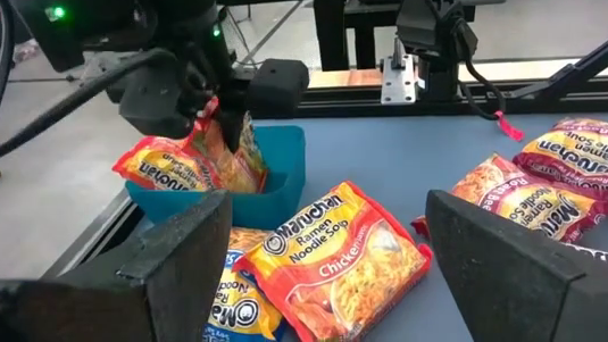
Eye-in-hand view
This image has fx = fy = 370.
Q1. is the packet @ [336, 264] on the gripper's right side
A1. yes

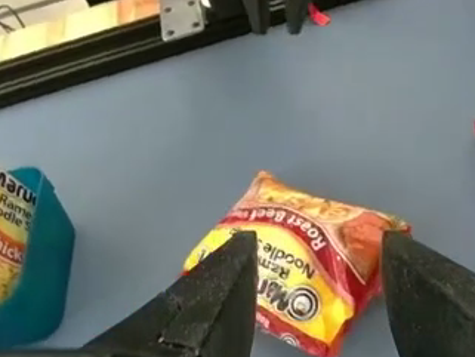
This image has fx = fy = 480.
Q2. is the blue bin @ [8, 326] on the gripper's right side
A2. no

